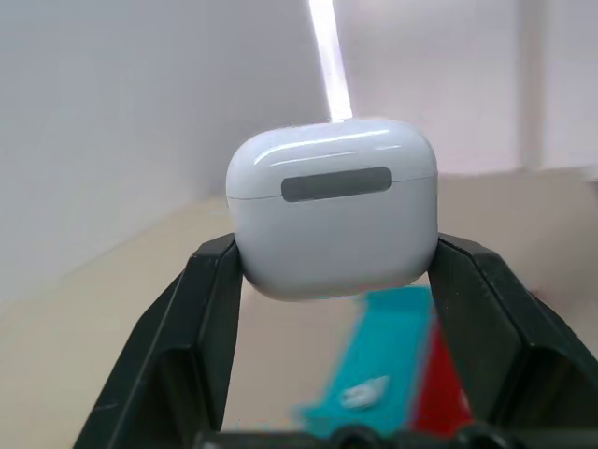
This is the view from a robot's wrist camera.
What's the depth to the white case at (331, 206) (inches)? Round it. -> 3
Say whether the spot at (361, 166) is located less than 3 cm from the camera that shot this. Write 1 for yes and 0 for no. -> 0
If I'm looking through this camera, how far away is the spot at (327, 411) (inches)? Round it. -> 10
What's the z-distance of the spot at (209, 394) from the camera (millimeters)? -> 65
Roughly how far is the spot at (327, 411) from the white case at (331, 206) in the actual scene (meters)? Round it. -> 0.23
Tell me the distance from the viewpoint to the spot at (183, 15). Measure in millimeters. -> 868
